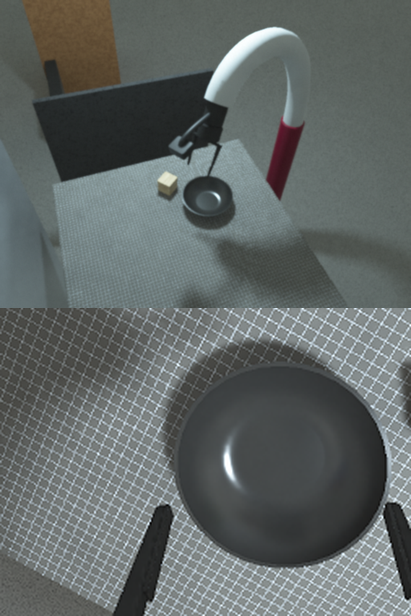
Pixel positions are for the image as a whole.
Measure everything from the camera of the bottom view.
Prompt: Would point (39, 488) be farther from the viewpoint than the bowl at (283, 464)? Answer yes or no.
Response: Yes.

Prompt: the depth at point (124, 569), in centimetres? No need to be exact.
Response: About 36 cm.

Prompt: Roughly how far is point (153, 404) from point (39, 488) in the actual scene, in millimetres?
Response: About 132 mm.

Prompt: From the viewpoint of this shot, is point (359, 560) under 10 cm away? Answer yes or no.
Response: No.

